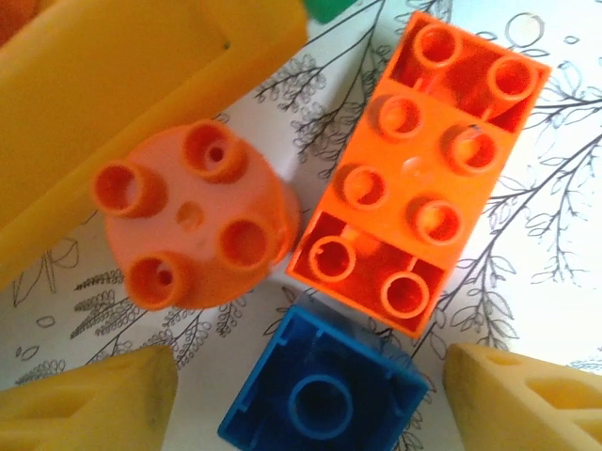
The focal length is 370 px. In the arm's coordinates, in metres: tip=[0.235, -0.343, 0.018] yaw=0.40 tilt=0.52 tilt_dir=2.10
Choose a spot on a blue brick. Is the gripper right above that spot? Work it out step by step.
Blue brick: pixel (324, 399)
Where the gripper would land: (311, 360)
Gap right in the picture ≈ 0.003 m
Gap up in the picture ≈ -0.005 m
Picture right, in the arm's axes = (cos(yaw), sin(yaw)) = (cos(0.40), sin(0.40)) = (0.921, 0.389)
Picture up, in the arm's axes = (-sin(yaw), cos(yaw)) = (-0.389, 0.921)
Move = gap right × picture right + gap up × picture up = 0.003 × (0.921, 0.389) + (-0.005) × (-0.389, 0.921) = (0.005, -0.003) m
Target = tip + move = (0.235, -0.343) + (0.005, -0.003) = (0.240, -0.346) m
Length of the move = √(0.005² + (-0.003)²) = 0.006 m
Lined up (within 0.02 m)? 0.006 < 0.02, so yes
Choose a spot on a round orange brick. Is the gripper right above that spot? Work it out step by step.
Round orange brick: pixel (193, 225)
Where the gripper would land: (311, 360)
Gap right in the picture ≈ -0.017 m
Gap up in the picture ≈ 0.032 m
Picture right, in the arm's axes = (cos(yaw), sin(yaw)) = (cos(0.40), sin(0.40)) = (0.921, 0.389)
Picture up, in the arm's axes = (-sin(yaw), cos(yaw)) = (-0.389, 0.921)
Move = gap right × picture right + gap up × picture up = -0.017 × (0.921, 0.389) + 0.032 × (-0.389, 0.921) = (-0.028, 0.023) m
Target = tip + move = (0.235, -0.343) + (-0.028, 0.023) = (0.207, -0.320) m
Length of the move = √((-0.028)² + 0.023²) = 0.036 m
Lined up (within 0.02 m)? 0.036 ≥ 0.02, so no
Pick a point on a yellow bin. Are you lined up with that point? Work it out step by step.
Yellow bin: pixel (113, 85)
Where the gripper would land: (311, 360)
Gap right in the picture ≈ -0.030 m
Gap up in the picture ≈ 0.056 m
Picture right, in the arm's axes = (cos(yaw), sin(yaw)) = (cos(0.40), sin(0.40)) = (0.921, 0.389)
Picture up, in the arm's axes = (-sin(yaw), cos(yaw)) = (-0.389, 0.921)
Move = gap right × picture right + gap up × picture up = -0.030 × (0.921, 0.389) + 0.056 × (-0.389, 0.921) = (-0.049, 0.040) m
Target = tip + move = (0.235, -0.343) + (-0.049, 0.040) = (0.186, -0.303) m
Length of the move = √((-0.049)² + 0.040²) = 0.063 m
Lined up (within 0.02 m)? 0.063 ≥ 0.02, so no
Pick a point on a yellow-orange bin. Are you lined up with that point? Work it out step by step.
Yellow-orange bin: pixel (113, 103)
Where the gripper would land: (311, 360)
Gap right in the picture ≈ -0.031 m
Gap up in the picture ≈ 0.054 m
Picture right, in the arm's axes = (cos(yaw), sin(yaw)) = (cos(0.40), sin(0.40)) = (0.921, 0.389)
Picture up, in the arm's axes = (-sin(yaw), cos(yaw)) = (-0.389, 0.921)
Move = gap right × picture right + gap up × picture up = -0.031 × (0.921, 0.389) + 0.054 × (-0.389, 0.921) = (-0.050, 0.038) m
Target = tip + move = (0.235, -0.343) + (-0.050, 0.038) = (0.185, -0.305) m
Length of the move = √((-0.050)² + 0.038²) = 0.063 m
Lined up (within 0.02 m)? 0.063 ≥ 0.02, so no
